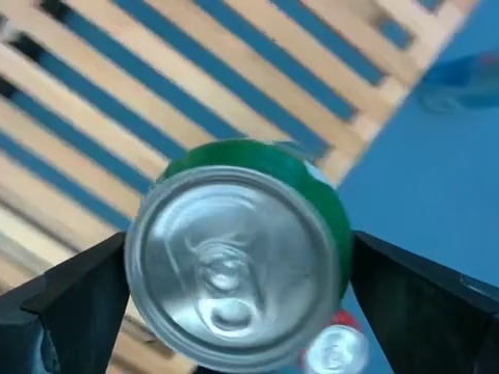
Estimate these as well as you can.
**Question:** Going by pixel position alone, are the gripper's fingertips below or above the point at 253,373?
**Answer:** above

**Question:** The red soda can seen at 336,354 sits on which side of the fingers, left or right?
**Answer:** right

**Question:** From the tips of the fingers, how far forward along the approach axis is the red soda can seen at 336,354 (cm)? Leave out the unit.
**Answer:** 12.4

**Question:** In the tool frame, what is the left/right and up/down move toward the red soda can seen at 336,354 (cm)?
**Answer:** right: 9.8, down: 17.4

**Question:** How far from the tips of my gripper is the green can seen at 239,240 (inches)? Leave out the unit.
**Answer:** 1.1

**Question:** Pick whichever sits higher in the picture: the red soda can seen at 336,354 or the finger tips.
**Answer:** the finger tips

